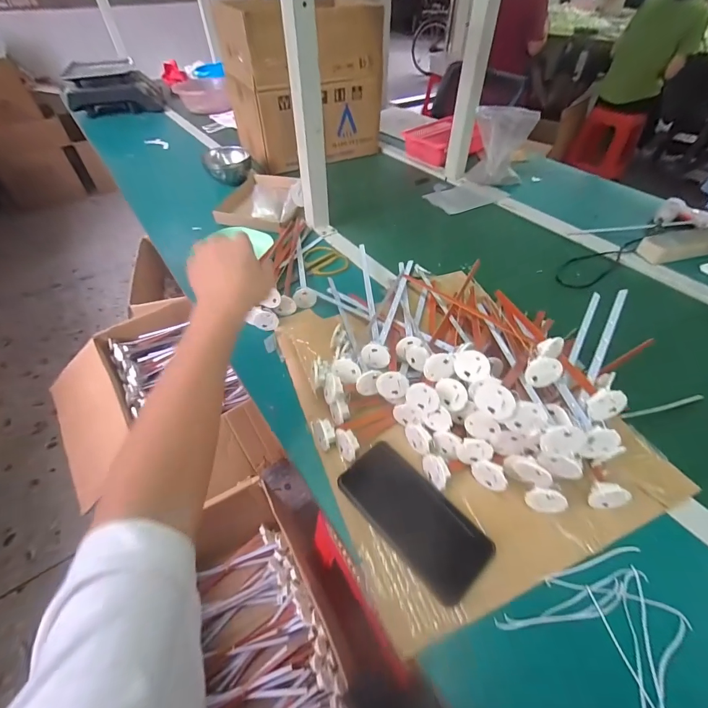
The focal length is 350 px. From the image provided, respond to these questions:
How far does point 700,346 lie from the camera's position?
0.600m

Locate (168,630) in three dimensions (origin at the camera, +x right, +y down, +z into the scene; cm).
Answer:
(-11.4, 16.9, 21.5)

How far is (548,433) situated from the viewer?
32.9 cm

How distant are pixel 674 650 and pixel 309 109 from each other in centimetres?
85.7

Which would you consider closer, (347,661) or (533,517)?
(533,517)

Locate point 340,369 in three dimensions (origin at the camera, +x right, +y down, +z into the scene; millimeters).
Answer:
(-17, 19, 450)

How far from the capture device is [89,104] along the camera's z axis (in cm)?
147.3

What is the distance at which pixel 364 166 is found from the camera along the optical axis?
1.079m

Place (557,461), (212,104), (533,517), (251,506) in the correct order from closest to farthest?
(557,461)
(533,517)
(251,506)
(212,104)

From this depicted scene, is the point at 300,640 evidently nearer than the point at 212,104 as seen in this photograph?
Yes

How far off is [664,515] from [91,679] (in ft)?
1.687

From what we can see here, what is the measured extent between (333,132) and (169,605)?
1161mm

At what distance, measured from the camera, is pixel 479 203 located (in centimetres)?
87.9

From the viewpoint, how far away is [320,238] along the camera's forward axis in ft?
2.550

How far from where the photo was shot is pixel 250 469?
3.247 feet

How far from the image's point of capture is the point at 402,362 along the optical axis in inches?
19.35

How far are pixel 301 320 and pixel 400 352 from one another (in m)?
0.189

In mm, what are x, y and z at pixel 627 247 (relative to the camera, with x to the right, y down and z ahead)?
(578, -225, 744)

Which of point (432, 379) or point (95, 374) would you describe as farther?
point (95, 374)

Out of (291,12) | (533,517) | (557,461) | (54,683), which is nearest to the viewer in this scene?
(54,683)

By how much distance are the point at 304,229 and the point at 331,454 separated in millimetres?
547

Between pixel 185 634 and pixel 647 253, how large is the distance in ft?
3.077

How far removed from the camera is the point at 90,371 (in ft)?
3.551
